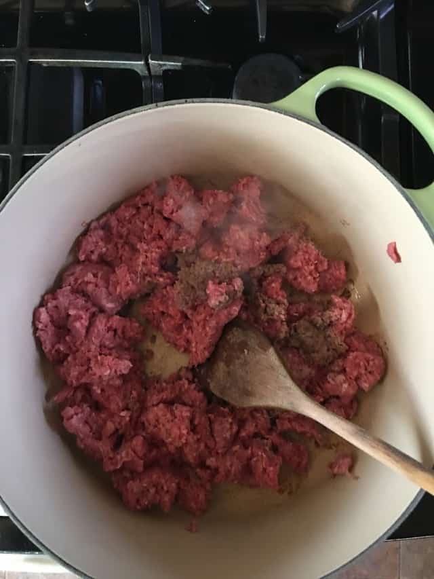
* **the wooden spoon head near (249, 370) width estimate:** 47 mm
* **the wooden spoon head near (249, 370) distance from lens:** 597 mm
